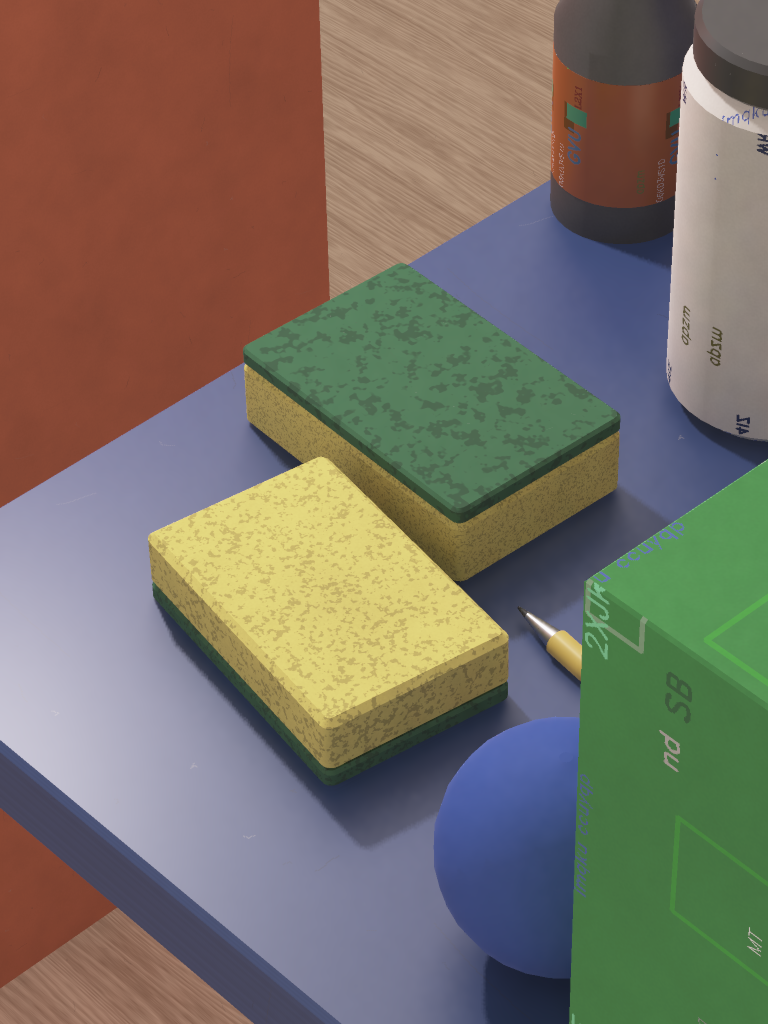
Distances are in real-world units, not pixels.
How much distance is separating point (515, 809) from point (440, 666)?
0.315ft

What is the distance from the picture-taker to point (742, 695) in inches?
24.93

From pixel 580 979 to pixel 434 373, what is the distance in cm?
27.3

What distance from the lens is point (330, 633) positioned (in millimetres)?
889

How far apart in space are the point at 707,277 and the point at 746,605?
1.023 feet

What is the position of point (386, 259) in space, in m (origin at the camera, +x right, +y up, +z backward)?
(0.002, 0.174, -2.208)

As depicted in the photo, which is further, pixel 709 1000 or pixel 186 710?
pixel 186 710

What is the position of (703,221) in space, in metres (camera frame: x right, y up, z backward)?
(0.094, 0.085, -0.937)

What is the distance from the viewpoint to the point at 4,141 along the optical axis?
1.42 meters

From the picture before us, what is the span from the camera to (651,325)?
1.03 metres

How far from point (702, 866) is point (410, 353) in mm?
327

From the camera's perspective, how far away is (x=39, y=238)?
4.797 feet

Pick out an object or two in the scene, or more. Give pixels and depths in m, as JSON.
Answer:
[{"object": "sponge", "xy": [329, 619], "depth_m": 0.894}]

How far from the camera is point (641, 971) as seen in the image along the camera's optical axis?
716 mm

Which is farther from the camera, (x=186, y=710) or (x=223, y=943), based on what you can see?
(x=186, y=710)

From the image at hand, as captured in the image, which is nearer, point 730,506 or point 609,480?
point 730,506

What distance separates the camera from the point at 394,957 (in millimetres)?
835

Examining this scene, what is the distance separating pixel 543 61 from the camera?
7.821 feet
